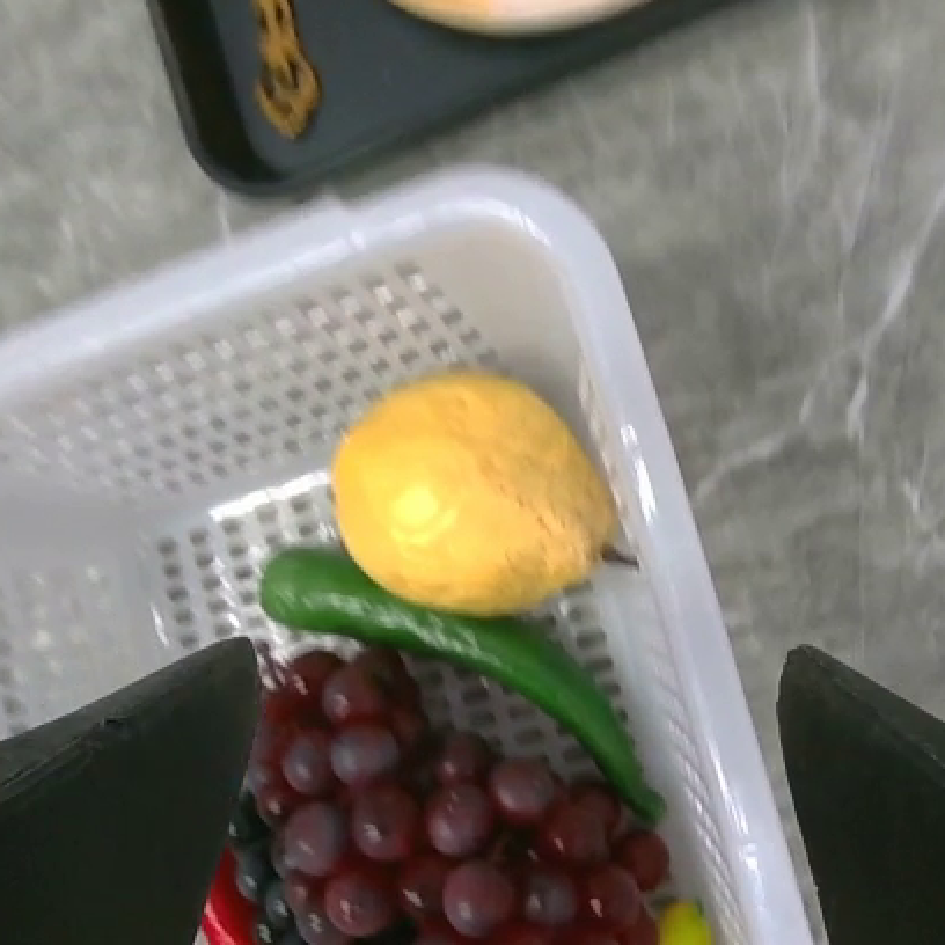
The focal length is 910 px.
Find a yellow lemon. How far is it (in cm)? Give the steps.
Pixel: (471, 499)
Edge pixels: (355, 558), (575, 438)
Size in pixels = √((575 - 355)² + (558 - 438)²) = 251 px
Actual size ≈ 7.4 cm
Depth = focal length · actual size / size in pixels = 910 · 7.4 / 251 = 26.8 cm
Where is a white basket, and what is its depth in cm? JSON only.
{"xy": [54, 519], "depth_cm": 32.8}
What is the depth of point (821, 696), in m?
0.12
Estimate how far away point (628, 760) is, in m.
0.30
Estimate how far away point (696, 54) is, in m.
0.31
